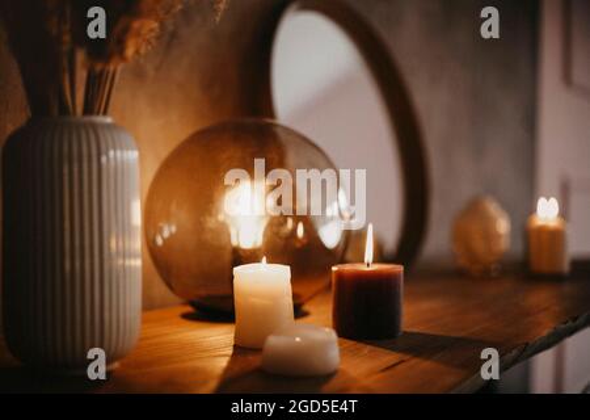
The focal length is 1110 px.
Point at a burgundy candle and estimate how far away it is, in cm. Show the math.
Pixel: (367, 298)
Endpoints: (366, 339), (369, 225)
Size in pixels = √((369 - 366)² + (339 - 225)²) = 114 px
Real size ≈ 11.5 cm
Distance = focal length · real size / size in pixels = 1110 · 11.5 / 114 = 112.0 cm
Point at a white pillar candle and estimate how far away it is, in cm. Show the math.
Pixel: (261, 302)
Endpoints: (252, 348), (265, 259)
Size in pixels = √((265 - 252)² + (348 - 259)²) = 90 px
Real size ≈ 8.7 cm
Distance = focal length · real size / size in pixels = 1110 · 8.7 / 90 = 107.3 cm
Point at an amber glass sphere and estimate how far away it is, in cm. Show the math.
Pixel: (239, 235)
Endpoints: (144, 219), (338, 209)
Size in pixels = √((338 - 144)² + (219 - 209)²) = 194 px
Real size ≈ 20.6 cm
Distance = focal length · real size / size in pixels = 1110 · 20.6 / 194 = 117.9 cm
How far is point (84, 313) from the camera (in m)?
0.953
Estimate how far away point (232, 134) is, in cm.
118.9
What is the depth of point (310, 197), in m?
1.191
